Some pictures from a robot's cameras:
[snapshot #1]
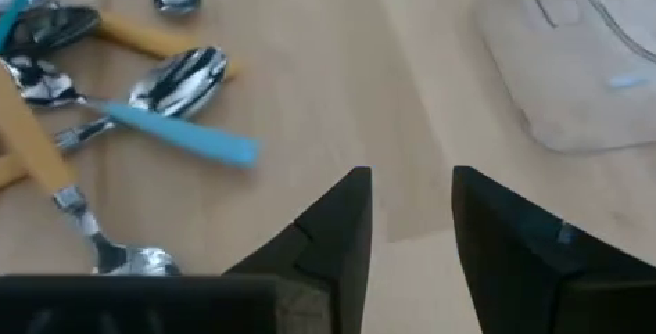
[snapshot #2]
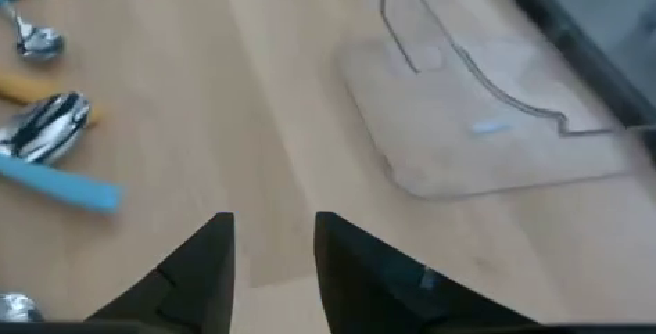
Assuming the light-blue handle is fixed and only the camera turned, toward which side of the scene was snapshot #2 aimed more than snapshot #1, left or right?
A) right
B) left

A

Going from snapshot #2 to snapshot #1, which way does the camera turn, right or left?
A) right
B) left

B

